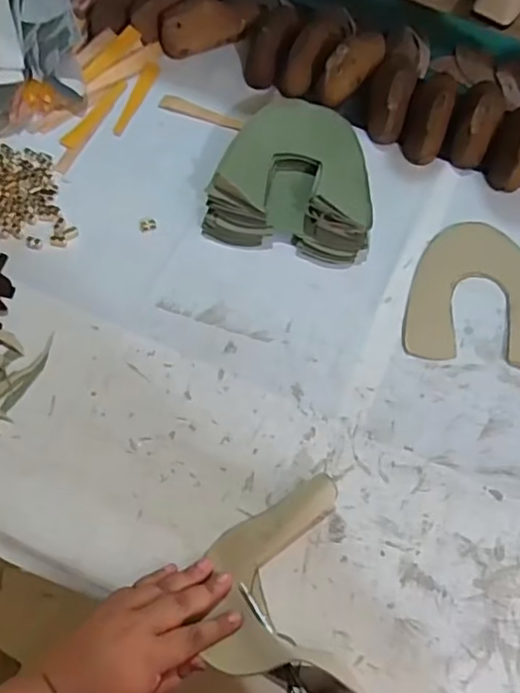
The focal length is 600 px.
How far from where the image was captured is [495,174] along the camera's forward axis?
68.5 centimetres

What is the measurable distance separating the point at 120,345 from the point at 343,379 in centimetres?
22.0

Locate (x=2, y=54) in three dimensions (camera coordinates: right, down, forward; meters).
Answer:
(-0.280, -0.318, 0.656)

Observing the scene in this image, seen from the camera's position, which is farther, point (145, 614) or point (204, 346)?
point (204, 346)

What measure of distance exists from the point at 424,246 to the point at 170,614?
443mm

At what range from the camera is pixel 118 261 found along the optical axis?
629mm

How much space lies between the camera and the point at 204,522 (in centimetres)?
51.9

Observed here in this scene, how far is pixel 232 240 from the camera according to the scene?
0.641 meters

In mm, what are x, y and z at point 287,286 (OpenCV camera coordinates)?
(28, -62, 627)

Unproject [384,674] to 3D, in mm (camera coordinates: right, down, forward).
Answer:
(98, 258, 473)

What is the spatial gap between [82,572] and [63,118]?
0.513 meters

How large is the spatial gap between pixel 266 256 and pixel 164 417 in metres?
0.206

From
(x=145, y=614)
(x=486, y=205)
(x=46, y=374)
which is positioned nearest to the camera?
(x=145, y=614)

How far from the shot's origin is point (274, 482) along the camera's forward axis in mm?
535

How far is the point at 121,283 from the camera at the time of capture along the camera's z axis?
0.618 meters

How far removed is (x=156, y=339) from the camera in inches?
23.27

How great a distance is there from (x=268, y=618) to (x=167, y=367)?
0.240 metres

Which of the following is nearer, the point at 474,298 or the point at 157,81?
the point at 474,298

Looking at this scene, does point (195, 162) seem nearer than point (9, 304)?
No

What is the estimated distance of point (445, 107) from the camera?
2.212ft

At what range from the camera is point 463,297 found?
629mm

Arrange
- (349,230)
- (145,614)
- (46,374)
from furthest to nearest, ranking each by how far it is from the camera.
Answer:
(349,230), (46,374), (145,614)

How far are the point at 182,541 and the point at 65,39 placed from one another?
0.547 m
